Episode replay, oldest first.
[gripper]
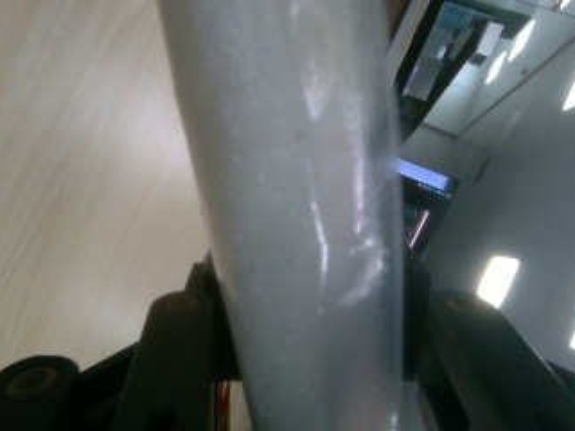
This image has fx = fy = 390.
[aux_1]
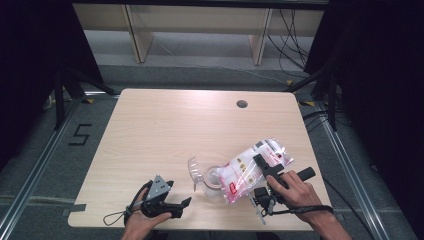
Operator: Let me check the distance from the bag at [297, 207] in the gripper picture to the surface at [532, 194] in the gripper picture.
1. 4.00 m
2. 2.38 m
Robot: 1
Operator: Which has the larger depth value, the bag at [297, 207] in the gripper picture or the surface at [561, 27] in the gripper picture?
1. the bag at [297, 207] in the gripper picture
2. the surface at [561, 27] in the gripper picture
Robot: 2
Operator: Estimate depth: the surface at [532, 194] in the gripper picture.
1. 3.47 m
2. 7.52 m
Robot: 1
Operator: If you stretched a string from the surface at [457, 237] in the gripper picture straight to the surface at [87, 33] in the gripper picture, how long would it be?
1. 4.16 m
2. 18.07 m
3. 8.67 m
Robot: 1
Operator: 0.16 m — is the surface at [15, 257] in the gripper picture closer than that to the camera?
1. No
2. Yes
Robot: 1
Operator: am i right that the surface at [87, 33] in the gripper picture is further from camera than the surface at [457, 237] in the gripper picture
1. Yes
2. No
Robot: 2
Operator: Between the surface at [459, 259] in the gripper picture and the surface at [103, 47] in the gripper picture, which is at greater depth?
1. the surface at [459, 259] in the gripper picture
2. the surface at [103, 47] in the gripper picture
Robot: 1
